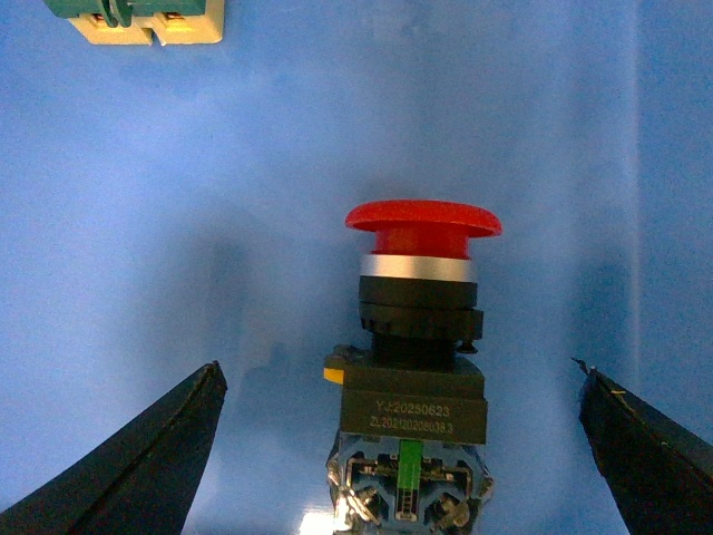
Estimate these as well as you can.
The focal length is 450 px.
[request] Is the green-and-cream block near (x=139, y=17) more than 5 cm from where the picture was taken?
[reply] Yes.
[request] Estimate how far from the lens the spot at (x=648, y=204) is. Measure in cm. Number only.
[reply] 12.9
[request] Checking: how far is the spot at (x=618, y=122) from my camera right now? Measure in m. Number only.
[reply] 0.133
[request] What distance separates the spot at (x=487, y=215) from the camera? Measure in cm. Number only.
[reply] 9.7
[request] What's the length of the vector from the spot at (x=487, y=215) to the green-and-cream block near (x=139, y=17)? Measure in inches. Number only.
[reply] 4.5
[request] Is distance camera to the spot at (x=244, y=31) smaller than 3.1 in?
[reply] No.
